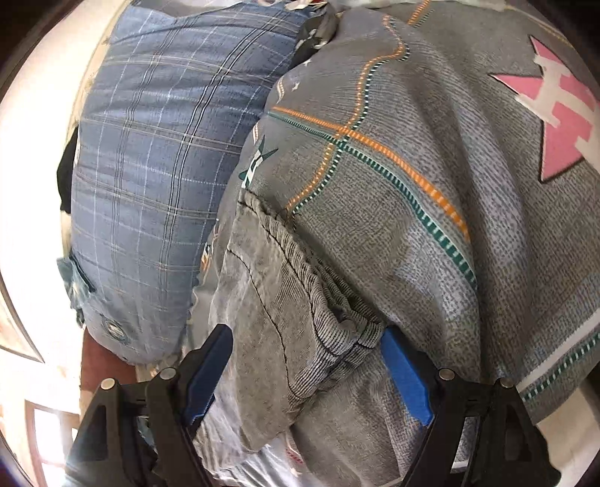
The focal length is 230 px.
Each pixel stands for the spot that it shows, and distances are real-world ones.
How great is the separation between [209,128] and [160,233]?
10.79 inches

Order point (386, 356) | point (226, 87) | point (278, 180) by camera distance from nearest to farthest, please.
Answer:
1. point (386, 356)
2. point (278, 180)
3. point (226, 87)

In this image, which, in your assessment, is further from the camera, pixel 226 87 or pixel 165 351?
pixel 165 351

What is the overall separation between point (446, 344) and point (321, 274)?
7.6 cm

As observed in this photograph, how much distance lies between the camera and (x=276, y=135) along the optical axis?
22.7 cm

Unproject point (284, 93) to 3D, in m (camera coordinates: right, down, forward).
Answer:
(-0.026, -0.222, 0.247)

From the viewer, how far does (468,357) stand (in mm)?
70

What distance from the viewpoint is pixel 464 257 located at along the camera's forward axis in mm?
74

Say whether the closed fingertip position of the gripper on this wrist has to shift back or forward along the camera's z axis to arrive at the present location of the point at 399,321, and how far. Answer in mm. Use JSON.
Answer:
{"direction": "back", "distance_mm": 28}

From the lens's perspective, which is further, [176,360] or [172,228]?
[176,360]

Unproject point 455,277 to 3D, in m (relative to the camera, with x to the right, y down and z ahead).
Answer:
(0.059, 0.006, 0.076)

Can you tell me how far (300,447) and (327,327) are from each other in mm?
149

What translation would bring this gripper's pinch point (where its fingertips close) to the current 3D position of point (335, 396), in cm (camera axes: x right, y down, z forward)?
(2.1, 5.7, 1.1)

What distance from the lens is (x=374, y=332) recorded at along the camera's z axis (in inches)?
4.15

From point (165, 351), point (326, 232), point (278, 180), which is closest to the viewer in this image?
point (326, 232)

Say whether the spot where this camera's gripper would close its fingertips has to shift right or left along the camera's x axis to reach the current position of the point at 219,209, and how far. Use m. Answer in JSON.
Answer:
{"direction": "left", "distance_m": 0.178}

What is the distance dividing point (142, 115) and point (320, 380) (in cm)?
52.6

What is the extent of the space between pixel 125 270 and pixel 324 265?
2.115 feet

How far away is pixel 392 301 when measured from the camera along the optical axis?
10.6 centimetres

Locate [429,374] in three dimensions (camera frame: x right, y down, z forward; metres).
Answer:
(0.046, 0.042, 0.069)

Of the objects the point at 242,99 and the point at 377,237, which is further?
the point at 242,99

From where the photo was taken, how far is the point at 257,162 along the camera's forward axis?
0.254 m

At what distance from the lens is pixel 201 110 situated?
33.9 centimetres

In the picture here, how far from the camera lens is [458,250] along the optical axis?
0.075m

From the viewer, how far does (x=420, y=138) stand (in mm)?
94

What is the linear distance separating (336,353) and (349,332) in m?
0.014

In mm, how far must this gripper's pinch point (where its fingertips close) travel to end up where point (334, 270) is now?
36
